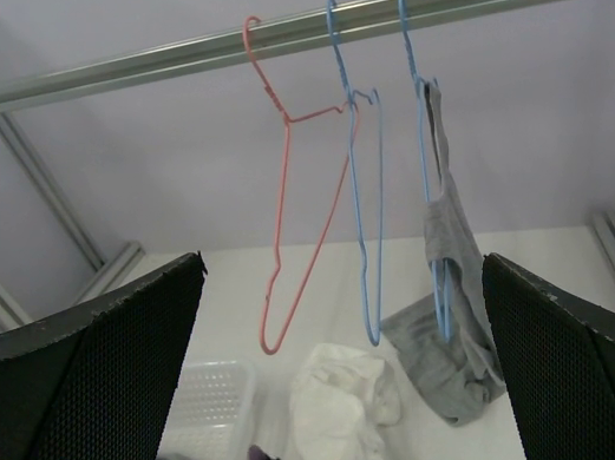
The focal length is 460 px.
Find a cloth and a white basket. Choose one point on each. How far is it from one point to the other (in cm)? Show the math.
Cloth: pixel (344, 392), depth ≈ 61.5 cm
White basket: pixel (210, 421), depth ≈ 66.0 cm
Gap across the image ≈ 20.2 cm
Depth gap = 66.0 - 61.5 = 4.5 cm
Straight-line distance = √(gap across the image² + depth gap²) = √(20.2² + 4.5²) = 20.7 cm
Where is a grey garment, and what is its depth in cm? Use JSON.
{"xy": [457, 375], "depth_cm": 61.8}
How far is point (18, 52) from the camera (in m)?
0.844
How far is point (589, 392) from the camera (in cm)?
8.3
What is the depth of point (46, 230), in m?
1.015
